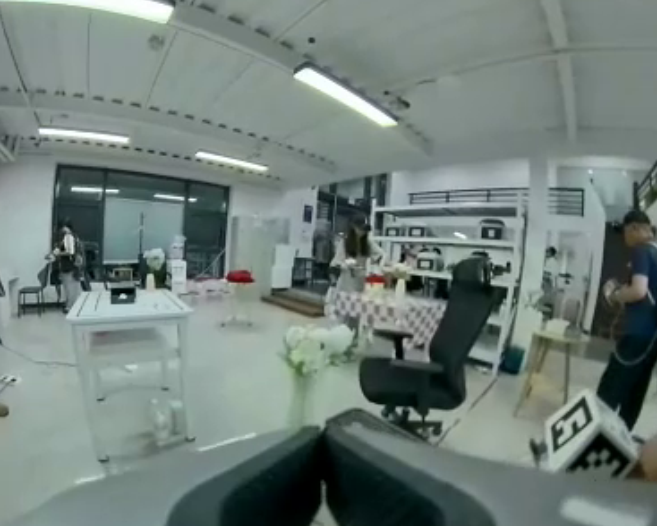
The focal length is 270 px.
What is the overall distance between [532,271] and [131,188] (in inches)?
238.79

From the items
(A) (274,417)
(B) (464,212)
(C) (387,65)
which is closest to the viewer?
(A) (274,417)

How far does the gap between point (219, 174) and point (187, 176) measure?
59.5 centimetres

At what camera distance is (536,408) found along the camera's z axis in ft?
6.03

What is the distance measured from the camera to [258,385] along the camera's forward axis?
2117mm

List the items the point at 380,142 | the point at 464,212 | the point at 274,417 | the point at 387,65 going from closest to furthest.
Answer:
the point at 274,417, the point at 387,65, the point at 464,212, the point at 380,142

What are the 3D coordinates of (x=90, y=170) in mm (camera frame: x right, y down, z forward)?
(-4008, -1695, 3611)

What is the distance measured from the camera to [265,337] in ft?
10.97

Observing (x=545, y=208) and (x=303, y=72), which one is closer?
(x=303, y=72)

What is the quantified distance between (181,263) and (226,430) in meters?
3.88

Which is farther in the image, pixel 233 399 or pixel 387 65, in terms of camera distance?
pixel 387 65

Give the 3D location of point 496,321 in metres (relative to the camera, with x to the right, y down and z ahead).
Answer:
(1.780, 0.578, 2.554)

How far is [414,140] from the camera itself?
3.48 meters

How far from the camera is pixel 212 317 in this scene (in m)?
3.90

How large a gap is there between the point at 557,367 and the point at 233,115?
16.869 ft

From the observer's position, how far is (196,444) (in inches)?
50.67

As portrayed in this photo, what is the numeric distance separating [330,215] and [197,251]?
2.69 meters

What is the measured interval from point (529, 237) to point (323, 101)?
285.3 cm

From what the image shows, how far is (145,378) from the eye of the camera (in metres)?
1.86

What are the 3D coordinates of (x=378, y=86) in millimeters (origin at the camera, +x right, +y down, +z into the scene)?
(523, -1834, 2569)

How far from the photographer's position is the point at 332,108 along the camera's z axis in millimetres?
3060

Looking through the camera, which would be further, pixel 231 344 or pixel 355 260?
pixel 231 344

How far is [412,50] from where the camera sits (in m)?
1.97
